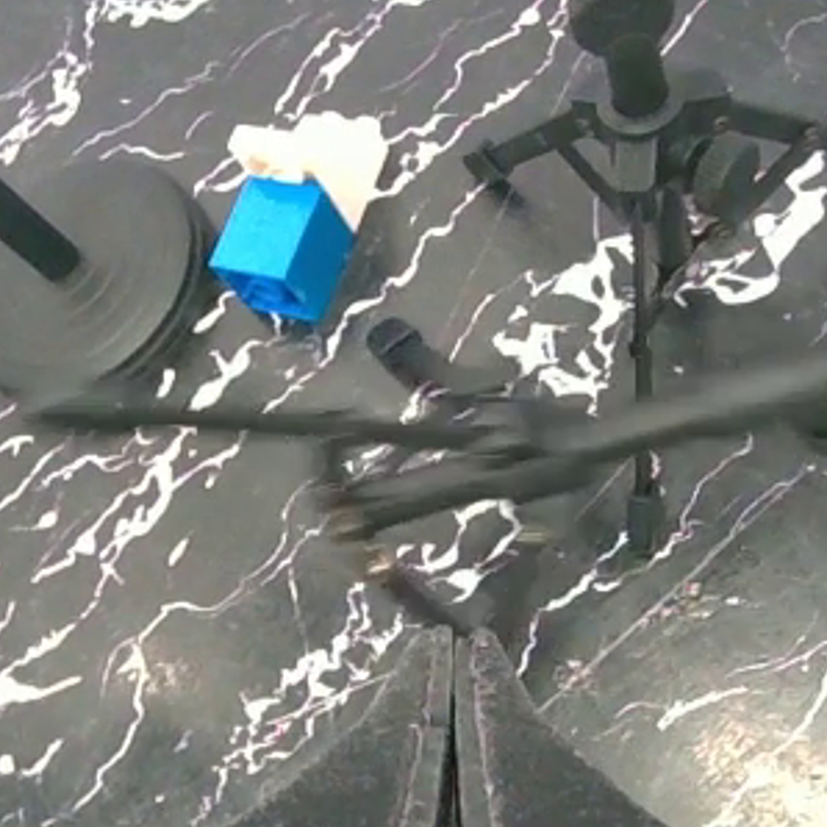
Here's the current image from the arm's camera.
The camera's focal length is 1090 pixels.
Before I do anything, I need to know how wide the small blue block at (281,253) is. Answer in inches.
roughly 1.7 inches
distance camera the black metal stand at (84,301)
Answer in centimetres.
roughly 41.5 centimetres
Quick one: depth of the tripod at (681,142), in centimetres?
roughly 28.2 centimetres
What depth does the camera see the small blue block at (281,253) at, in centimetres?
roughly 38.0 centimetres
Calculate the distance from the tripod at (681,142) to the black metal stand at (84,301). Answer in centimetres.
roughly 24.2 centimetres
